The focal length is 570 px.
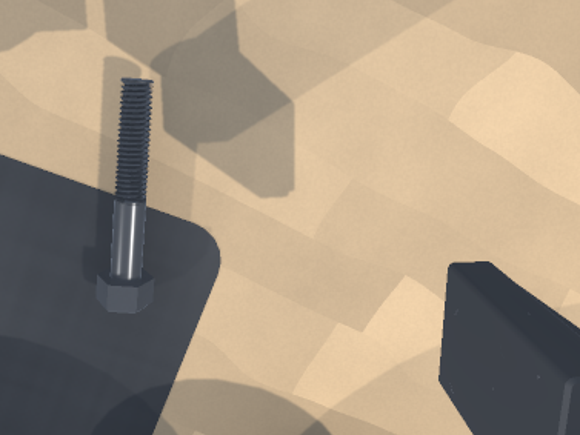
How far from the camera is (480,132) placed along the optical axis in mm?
151

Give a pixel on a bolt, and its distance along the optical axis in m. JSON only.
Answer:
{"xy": [130, 206], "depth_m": 0.130}

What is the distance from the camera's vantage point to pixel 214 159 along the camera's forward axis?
141 millimetres

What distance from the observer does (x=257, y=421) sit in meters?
0.165

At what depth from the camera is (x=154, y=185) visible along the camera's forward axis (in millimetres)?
140

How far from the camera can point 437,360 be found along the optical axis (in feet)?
0.552

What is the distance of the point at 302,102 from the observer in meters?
0.140

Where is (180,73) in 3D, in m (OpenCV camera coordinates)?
(-0.027, -0.035, 0.133)

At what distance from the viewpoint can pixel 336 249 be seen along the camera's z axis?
154 mm

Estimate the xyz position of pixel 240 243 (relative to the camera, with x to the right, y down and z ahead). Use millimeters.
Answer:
(-13, 7, 149)

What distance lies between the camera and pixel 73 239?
0.460 feet
